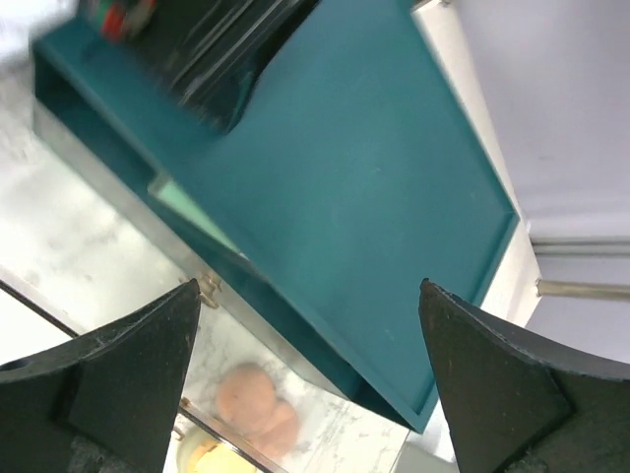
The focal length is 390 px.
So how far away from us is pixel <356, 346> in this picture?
25.2 cm
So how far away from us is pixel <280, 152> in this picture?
22.1 cm
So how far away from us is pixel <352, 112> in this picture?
25.5 cm
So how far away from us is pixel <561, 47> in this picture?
47.8 cm
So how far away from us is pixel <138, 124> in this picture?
17.3 cm
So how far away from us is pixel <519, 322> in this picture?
58.2 cm
